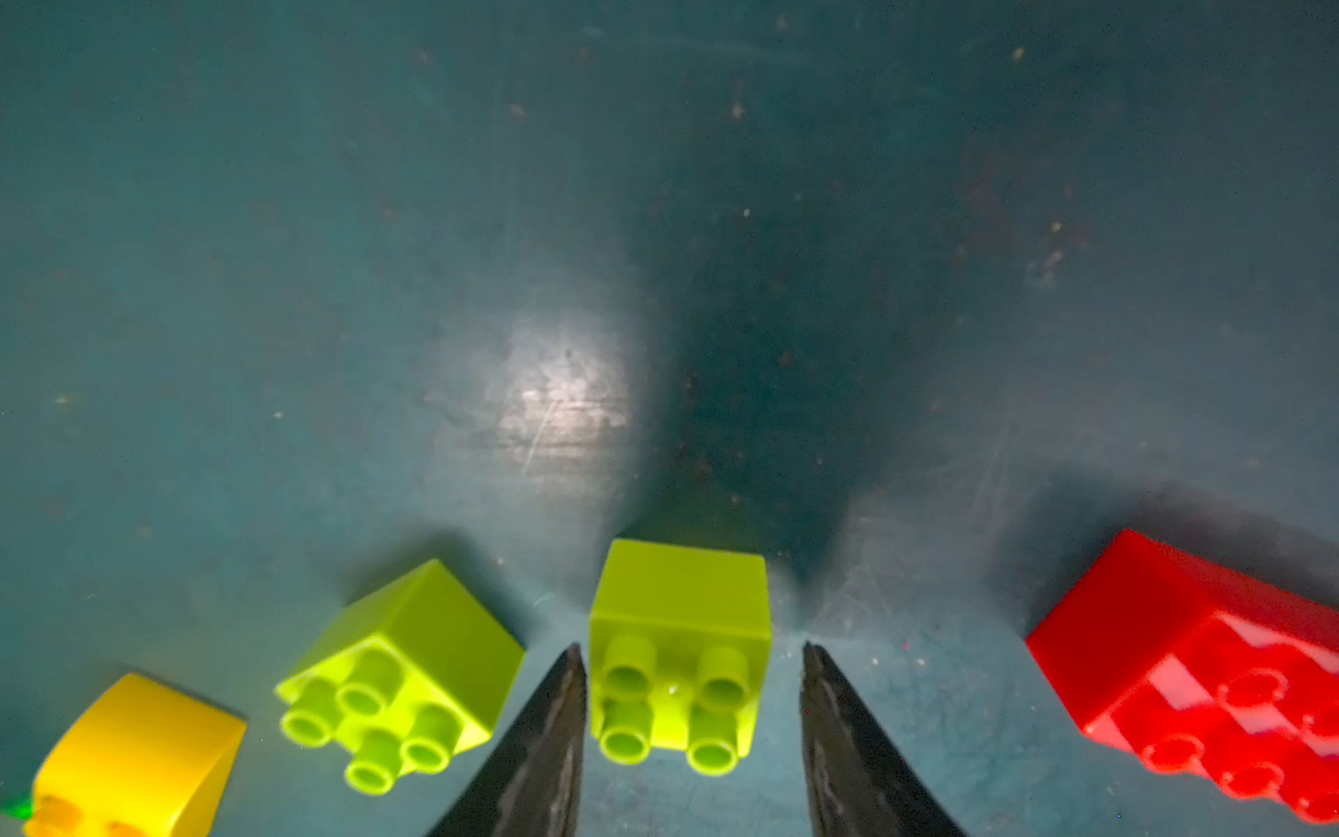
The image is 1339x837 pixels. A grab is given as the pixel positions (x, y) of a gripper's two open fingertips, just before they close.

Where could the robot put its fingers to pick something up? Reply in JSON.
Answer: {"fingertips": [[289, 580], [543, 713]]}

